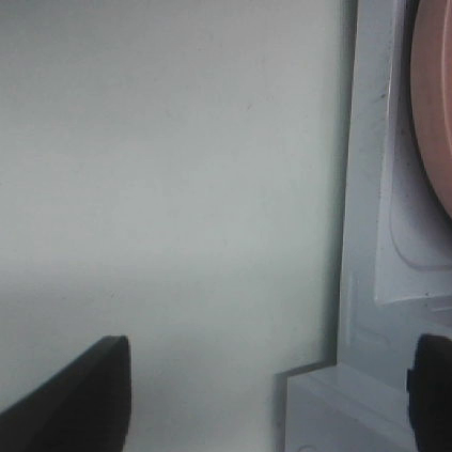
Input: Project the fingertip-to-microwave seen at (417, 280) vector onto the approach axis: how long is it, in centimetres?
Output: 16.3
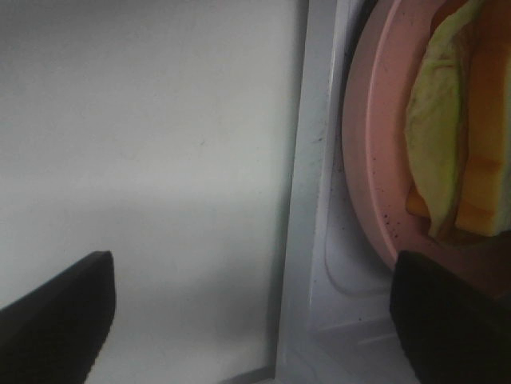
Input: Project the fingertip-to-pink plate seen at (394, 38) vector onto the approach axis: how long is it, in centimetres?
Output: 12.8
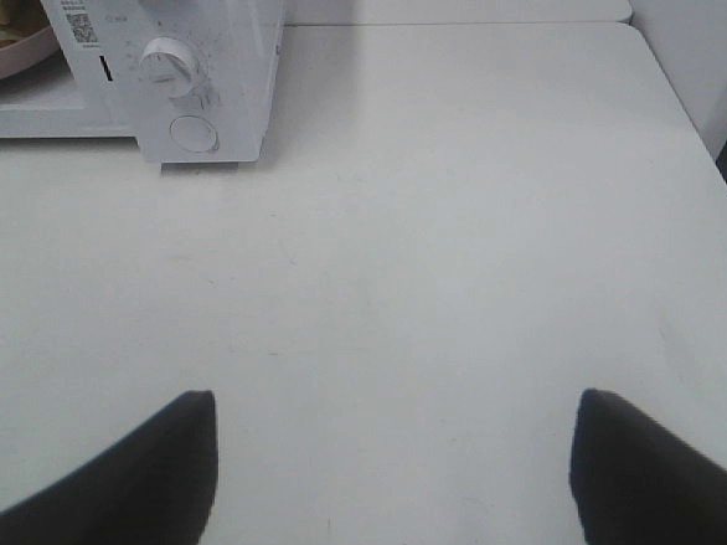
Input: Project the fingertip-to-microwave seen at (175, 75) vector onto the approach axis: how long is it, in centimetres?
Output: 35.1
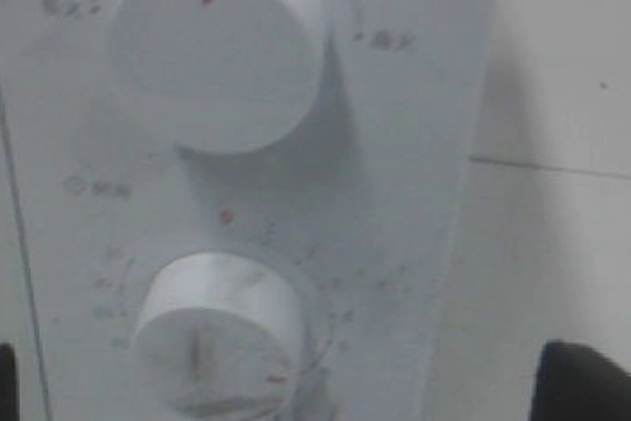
Input: Project the fingertip-to-knob seen at (218, 33) vector onto the approach axis: how long is it, in centimetres?
Output: 4.2
